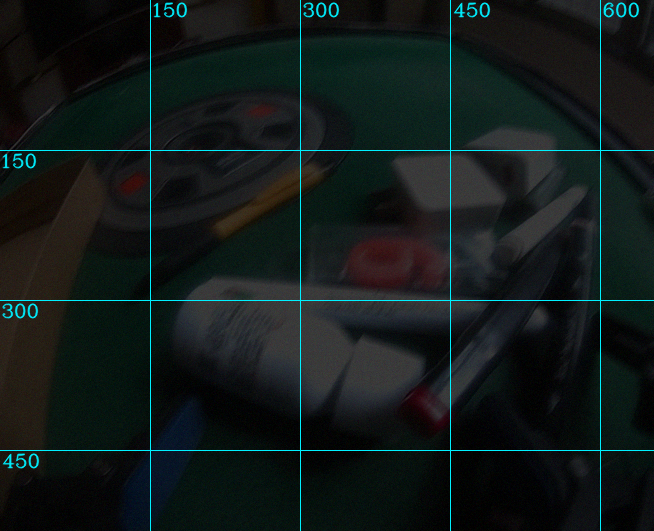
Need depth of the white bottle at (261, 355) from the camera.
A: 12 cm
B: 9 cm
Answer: B: 9 cm
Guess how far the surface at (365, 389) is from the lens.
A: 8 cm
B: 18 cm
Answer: A: 8 cm
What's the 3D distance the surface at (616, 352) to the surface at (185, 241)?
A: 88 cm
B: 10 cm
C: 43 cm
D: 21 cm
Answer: D: 21 cm
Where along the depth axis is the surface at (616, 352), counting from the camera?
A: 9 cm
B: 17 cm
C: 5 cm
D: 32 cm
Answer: A: 9 cm
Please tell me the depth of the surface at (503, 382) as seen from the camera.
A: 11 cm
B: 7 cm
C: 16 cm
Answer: A: 11 cm
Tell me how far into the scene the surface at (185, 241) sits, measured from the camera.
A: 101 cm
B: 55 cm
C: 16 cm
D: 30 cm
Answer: C: 16 cm
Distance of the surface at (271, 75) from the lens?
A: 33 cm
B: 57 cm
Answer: A: 33 cm
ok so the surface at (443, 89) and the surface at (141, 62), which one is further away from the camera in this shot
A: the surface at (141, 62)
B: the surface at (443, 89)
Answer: A: the surface at (141, 62)
